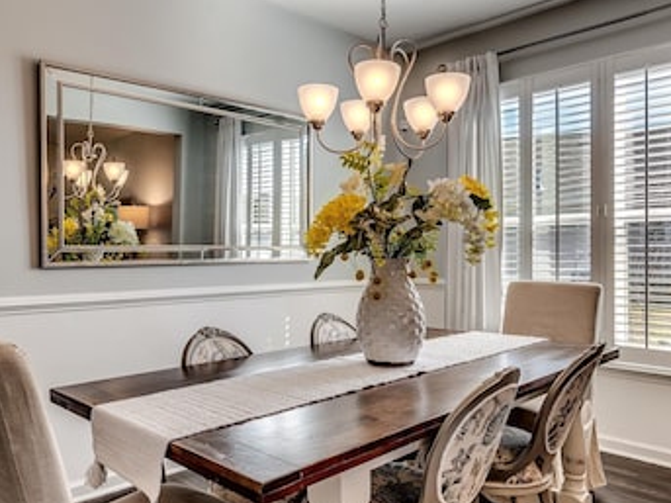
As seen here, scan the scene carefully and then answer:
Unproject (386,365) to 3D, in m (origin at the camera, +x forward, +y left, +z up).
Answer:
(2.13, -0.18, -0.41)

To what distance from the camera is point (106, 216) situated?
273cm

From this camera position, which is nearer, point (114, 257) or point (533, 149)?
point (114, 257)

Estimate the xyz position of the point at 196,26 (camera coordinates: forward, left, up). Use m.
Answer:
(3.13, 0.76, 1.22)

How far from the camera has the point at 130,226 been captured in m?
2.83

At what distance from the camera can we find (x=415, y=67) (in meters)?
4.46

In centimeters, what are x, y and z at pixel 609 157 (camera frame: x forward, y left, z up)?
(340, -152, 53)

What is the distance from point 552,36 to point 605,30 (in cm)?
30

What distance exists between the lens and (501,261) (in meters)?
3.85

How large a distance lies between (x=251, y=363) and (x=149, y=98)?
152 centimetres

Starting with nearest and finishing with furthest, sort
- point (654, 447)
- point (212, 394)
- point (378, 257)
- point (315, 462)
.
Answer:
point (315, 462) < point (212, 394) < point (378, 257) < point (654, 447)

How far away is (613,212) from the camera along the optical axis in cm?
339

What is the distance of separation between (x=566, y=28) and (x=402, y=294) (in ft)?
7.88

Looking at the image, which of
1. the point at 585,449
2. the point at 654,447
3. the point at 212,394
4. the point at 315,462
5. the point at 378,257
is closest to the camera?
the point at 315,462

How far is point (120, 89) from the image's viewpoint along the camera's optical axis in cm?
277

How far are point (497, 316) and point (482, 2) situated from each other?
6.34 feet

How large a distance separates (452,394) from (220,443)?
0.77 metres

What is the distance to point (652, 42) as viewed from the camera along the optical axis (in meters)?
3.29

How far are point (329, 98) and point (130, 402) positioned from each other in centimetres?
127

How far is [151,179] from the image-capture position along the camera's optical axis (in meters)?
2.90

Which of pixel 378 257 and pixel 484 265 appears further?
pixel 484 265

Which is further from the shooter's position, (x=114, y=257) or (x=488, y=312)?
(x=488, y=312)

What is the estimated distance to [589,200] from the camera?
3479mm
